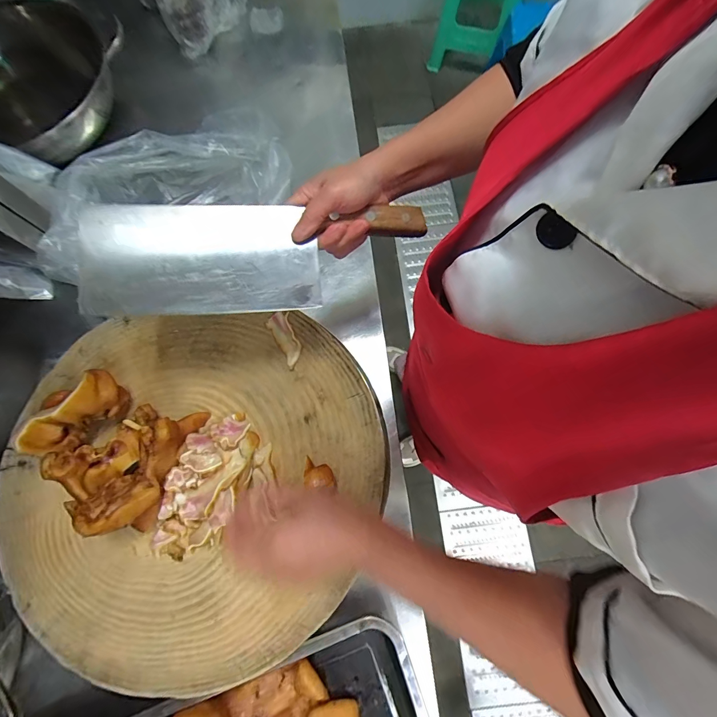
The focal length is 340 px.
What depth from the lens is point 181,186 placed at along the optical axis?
1.959 feet

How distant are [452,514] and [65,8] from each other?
5.392ft

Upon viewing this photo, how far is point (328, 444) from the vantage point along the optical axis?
16.62 inches

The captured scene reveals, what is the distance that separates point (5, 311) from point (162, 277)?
0.565 meters

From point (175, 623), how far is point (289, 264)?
413mm

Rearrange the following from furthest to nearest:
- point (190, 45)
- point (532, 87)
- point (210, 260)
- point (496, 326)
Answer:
point (190, 45)
point (210, 260)
point (532, 87)
point (496, 326)

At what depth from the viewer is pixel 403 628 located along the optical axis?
454 mm

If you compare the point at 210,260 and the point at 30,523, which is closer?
the point at 210,260

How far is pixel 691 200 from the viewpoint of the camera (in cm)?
11.3

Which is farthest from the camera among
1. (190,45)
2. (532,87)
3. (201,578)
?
(190,45)

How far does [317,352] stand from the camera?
0.451 metres

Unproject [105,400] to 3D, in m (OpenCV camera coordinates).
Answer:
(-0.299, 0.050, 0.405)

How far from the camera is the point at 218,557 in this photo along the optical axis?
0.394 m

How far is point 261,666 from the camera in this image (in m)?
0.364

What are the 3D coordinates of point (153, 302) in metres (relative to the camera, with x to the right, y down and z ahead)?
(-0.207, -0.056, 0.345)

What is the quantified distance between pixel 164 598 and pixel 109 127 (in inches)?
33.52

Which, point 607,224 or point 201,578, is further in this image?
point 201,578

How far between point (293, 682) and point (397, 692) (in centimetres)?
12.8

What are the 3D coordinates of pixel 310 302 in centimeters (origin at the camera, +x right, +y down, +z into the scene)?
(-5.1, -5.9, 36.5)

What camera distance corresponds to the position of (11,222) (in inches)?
20.16

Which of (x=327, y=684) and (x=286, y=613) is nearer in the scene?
(x=286, y=613)

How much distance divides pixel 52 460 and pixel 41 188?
0.477 meters

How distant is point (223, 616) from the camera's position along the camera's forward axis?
1.240 feet
